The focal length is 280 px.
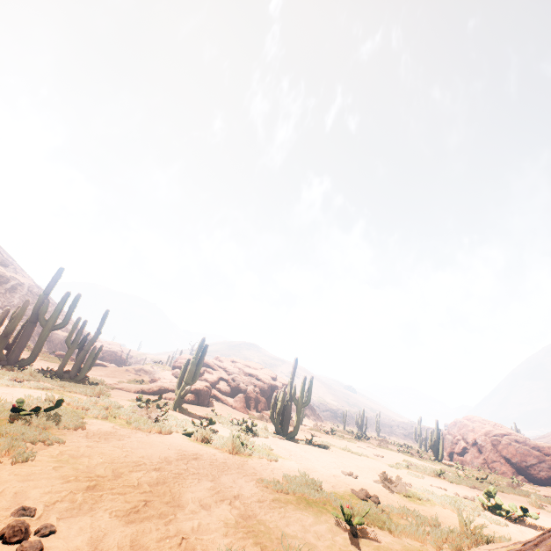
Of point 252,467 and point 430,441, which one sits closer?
point 252,467

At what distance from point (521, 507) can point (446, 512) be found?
240 cm

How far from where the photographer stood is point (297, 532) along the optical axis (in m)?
3.44

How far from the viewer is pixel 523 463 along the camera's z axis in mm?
23711

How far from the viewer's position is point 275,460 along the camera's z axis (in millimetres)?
7603

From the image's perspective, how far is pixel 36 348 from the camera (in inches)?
578

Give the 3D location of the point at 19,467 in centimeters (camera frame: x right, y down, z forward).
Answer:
(-307, 233, 339)

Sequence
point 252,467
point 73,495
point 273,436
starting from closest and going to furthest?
point 73,495 < point 252,467 < point 273,436

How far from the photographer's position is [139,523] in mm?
2827

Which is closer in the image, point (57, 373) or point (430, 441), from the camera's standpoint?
point (57, 373)

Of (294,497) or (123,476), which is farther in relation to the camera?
(294,497)

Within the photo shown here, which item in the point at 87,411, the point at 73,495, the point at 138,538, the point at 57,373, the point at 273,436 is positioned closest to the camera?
the point at 138,538

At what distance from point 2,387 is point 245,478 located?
720 centimetres

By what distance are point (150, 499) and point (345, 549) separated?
2406 mm

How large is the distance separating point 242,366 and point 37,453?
2543 centimetres

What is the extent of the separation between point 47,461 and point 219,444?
4.56 metres

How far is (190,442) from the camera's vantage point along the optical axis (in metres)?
7.24

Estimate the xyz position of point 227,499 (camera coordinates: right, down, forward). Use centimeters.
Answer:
(-69, 322, 401)

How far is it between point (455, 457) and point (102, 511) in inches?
1387

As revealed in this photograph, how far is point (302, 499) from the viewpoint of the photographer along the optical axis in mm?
4790

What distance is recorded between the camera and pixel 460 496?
916 centimetres

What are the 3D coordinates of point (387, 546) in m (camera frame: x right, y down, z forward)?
(1.47, 3.54, 3.62)

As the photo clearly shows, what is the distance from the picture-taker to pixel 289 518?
3828mm
